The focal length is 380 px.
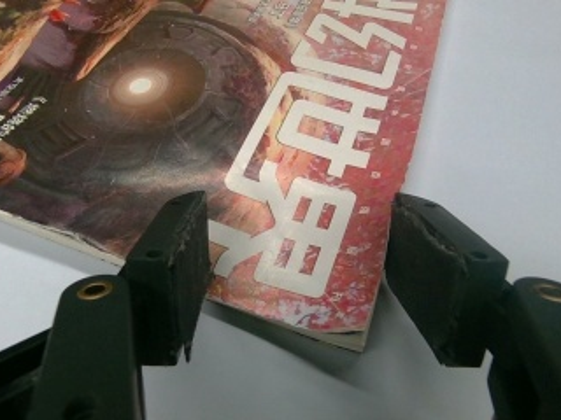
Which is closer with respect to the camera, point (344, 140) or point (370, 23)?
point (344, 140)

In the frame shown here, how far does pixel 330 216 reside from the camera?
0.102 meters

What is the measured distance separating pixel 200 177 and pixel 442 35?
0.132 metres

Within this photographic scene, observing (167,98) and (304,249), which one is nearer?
(304,249)

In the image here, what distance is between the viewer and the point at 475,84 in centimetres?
15.4

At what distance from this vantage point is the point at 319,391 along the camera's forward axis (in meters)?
0.095

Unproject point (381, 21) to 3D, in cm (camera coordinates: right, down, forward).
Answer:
(4.3, -8.1, 16.4)

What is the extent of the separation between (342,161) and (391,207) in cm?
2.4

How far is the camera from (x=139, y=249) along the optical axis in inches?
2.73

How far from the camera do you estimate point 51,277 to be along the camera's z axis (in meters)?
0.110

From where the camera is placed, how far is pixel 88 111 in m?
0.128

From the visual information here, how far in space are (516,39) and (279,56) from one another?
0.352 ft

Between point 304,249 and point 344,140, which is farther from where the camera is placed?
point 344,140

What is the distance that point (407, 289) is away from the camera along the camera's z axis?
87 millimetres

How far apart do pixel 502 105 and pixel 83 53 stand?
0.166 meters

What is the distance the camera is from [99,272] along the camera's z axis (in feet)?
0.320

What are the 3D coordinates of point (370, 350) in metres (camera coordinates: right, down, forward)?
(0.024, 0.037, 0.100)
